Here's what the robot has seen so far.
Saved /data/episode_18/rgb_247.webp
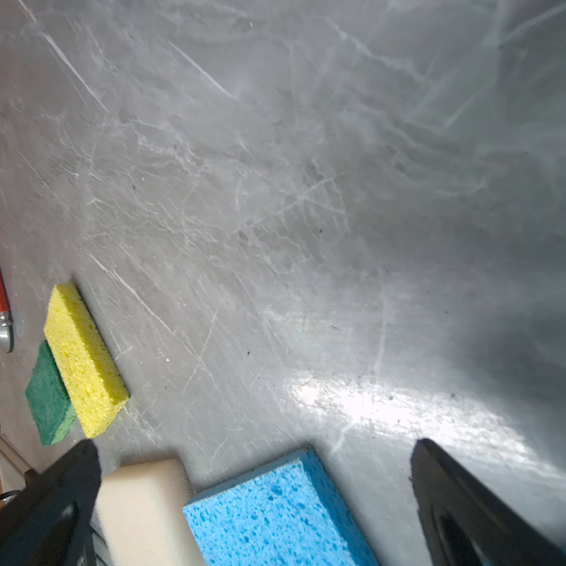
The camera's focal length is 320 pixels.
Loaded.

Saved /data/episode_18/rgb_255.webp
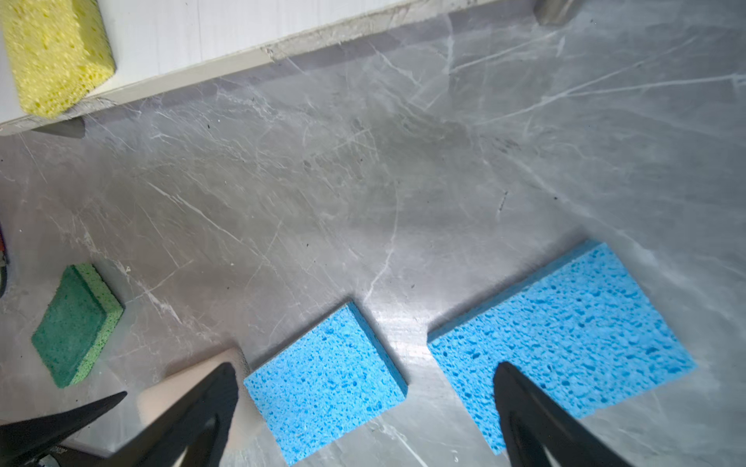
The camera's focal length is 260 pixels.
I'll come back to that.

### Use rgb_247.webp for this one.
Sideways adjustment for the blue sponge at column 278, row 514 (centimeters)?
right by 1.1

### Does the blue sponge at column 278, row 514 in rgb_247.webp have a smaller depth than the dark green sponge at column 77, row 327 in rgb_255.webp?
Yes

